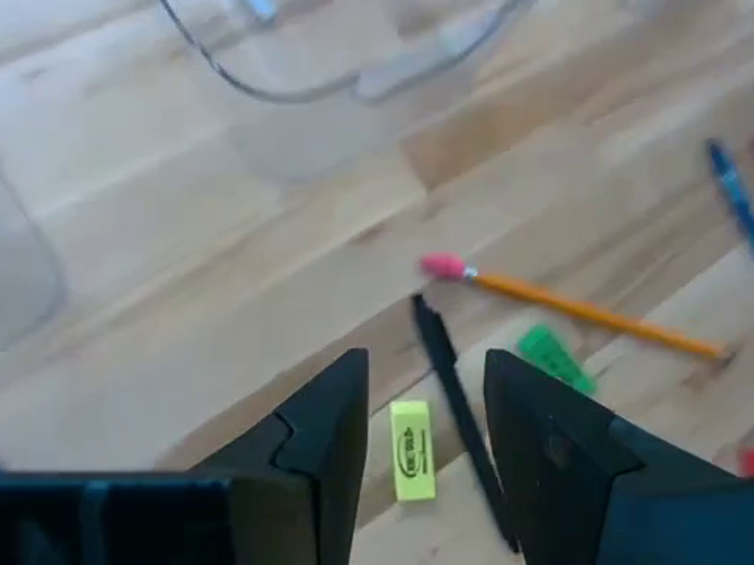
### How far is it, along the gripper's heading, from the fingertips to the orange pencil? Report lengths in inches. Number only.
7.2

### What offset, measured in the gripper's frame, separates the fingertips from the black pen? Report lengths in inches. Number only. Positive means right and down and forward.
(+1.2, +4.1, +5.6)

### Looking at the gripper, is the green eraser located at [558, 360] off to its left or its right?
right

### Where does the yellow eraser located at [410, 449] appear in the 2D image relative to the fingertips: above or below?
below

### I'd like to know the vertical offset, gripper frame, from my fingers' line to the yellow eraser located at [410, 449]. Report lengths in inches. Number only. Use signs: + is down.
+4.6

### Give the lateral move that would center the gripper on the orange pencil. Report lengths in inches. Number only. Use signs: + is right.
+3.9

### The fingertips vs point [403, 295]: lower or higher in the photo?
lower

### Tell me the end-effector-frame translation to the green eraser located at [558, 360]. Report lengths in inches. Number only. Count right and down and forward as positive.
(+3.4, +3.3, +6.5)

